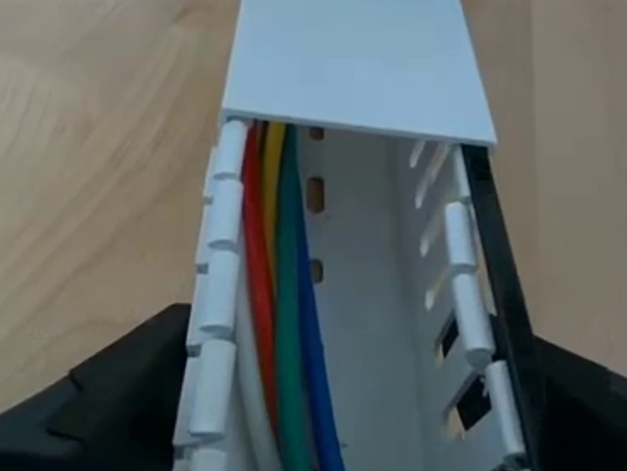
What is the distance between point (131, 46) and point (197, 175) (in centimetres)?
6.0

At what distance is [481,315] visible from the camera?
0.083 m

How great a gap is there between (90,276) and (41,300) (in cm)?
1.2

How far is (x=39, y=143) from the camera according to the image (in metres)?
0.144

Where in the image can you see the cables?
[281,346]

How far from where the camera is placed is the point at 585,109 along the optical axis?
0.645 feet

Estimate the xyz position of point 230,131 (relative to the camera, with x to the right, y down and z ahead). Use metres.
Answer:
(-0.014, -0.018, 0.094)

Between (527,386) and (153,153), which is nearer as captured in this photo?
(527,386)

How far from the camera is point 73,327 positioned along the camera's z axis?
4.53 inches

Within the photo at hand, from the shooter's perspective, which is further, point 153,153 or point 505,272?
point 153,153

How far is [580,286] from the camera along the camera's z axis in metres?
0.148

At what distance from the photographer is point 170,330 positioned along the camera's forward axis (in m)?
0.090

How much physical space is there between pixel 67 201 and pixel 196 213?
3.3cm

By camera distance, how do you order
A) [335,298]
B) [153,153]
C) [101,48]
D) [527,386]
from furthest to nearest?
1. [101,48]
2. [153,153]
3. [335,298]
4. [527,386]

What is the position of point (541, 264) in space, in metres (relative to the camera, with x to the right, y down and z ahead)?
(0.060, 0.008, 0.150)

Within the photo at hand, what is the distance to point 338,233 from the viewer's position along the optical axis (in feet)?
0.447

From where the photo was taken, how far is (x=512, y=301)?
0.274 feet

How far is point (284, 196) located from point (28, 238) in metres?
0.065
